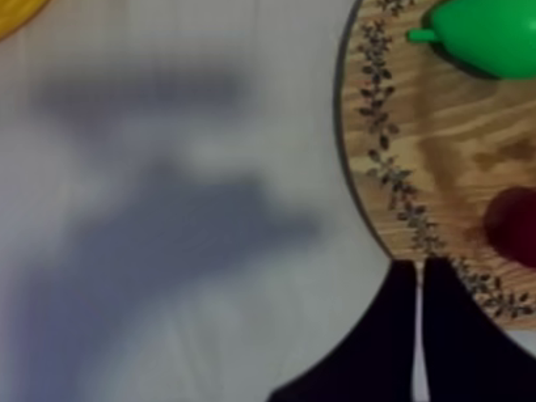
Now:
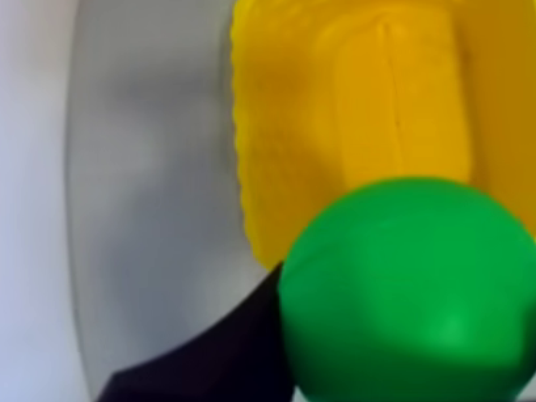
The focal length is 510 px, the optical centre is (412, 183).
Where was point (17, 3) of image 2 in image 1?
out of view
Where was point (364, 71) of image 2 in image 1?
out of view
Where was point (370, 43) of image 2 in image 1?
out of view
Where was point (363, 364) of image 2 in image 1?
out of view
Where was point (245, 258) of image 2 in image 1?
out of view
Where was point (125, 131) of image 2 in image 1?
out of view
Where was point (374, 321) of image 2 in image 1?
out of view
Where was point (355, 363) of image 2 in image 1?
out of view
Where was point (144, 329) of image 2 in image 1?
out of view
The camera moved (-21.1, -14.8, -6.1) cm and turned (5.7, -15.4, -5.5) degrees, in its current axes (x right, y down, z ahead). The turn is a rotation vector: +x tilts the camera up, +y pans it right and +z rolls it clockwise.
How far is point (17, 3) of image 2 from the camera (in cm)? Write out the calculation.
In image 1: out of view, so can't triangulate
Depth by eye ≈ 33.7 cm
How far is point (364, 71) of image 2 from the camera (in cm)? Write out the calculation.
In image 1: out of view, so can't triangulate
Depth by eye ≈ 39.3 cm
